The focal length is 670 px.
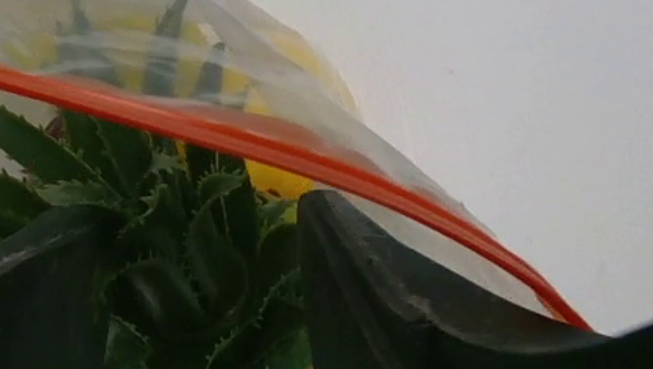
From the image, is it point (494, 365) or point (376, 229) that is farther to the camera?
point (376, 229)

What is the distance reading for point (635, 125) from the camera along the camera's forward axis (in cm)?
36.2

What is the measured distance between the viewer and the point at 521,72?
35.2 cm

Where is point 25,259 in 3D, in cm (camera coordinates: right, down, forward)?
(-4.2, 1.1, 9.0)

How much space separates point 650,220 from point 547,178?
0.05m

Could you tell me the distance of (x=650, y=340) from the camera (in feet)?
0.14

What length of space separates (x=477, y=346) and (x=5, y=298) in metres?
0.06

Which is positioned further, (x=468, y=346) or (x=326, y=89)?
(x=326, y=89)

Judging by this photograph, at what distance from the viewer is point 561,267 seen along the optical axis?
334mm

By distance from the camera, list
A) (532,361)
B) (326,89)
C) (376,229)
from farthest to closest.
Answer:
1. (326,89)
2. (376,229)
3. (532,361)

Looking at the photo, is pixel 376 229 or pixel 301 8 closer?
pixel 376 229

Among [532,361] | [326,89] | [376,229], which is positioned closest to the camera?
[532,361]

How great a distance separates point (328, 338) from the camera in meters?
0.12

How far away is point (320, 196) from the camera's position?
133mm

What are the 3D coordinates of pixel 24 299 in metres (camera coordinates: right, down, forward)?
(-0.039, 0.015, 0.083)

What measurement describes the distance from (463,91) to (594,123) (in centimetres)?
6.8

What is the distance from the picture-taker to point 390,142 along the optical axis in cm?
32.6

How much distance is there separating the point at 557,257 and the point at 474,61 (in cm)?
10.1

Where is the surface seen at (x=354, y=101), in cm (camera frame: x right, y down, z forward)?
(1.2, -4.0, 32.6)

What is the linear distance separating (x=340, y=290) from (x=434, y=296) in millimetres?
21

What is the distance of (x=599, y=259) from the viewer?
1.116 ft

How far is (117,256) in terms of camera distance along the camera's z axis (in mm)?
131
